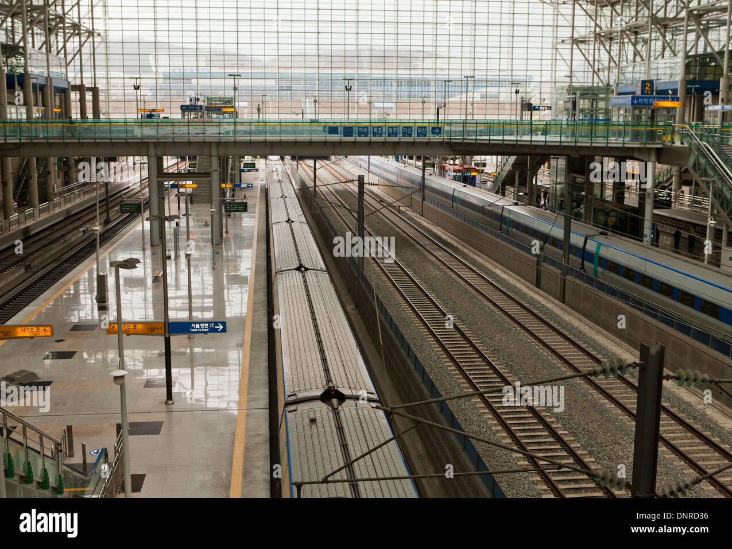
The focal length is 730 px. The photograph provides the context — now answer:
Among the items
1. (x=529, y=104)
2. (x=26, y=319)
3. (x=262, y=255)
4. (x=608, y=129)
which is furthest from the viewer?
(x=529, y=104)

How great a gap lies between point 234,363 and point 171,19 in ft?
173

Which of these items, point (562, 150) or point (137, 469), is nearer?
point (137, 469)

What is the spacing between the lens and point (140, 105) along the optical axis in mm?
68941

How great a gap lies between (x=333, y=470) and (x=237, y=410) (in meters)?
7.51

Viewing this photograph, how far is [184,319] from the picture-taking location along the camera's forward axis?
24749 mm

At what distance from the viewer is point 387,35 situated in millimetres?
68131

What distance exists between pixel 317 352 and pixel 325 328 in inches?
80.1

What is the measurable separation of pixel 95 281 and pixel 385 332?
14346mm

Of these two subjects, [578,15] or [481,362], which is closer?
[481,362]

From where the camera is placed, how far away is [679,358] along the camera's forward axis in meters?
20.7

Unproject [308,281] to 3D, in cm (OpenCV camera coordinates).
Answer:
(-179, 22, 2268)

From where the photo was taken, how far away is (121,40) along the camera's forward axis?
66002 mm

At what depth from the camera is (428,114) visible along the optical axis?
71.1 meters

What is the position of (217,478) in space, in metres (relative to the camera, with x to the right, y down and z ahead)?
(-2.85, 3.92, 13.97)

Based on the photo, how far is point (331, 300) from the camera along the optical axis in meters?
20.5

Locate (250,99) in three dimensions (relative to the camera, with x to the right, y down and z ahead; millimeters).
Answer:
(-11003, -16667, 69283)

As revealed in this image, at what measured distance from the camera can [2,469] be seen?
868cm

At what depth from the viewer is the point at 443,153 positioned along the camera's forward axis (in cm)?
3814

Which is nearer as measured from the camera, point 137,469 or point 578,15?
point 137,469

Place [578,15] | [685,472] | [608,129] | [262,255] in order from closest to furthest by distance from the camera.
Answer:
[685,472], [608,129], [262,255], [578,15]

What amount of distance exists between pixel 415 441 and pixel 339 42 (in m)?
56.3

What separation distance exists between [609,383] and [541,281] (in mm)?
11878
